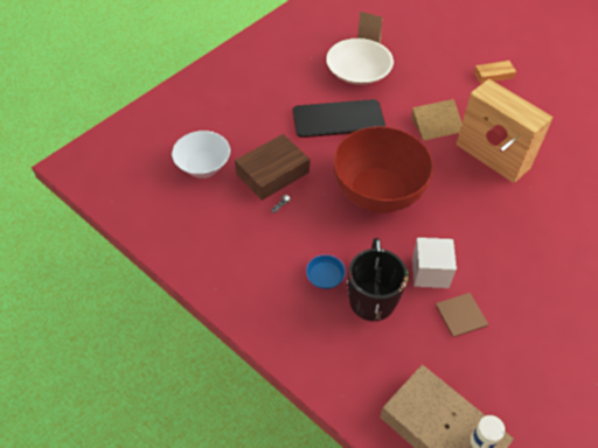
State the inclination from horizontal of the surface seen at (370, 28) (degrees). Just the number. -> 90
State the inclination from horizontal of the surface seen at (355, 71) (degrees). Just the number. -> 0
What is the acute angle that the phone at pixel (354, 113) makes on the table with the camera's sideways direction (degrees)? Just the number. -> 7
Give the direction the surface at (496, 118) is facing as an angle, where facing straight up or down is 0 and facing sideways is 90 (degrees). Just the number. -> 89
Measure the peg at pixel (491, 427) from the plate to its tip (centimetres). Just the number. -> 4.4
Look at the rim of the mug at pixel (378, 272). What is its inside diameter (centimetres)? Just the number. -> 6.7
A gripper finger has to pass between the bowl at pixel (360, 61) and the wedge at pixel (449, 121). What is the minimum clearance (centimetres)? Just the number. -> 8.3
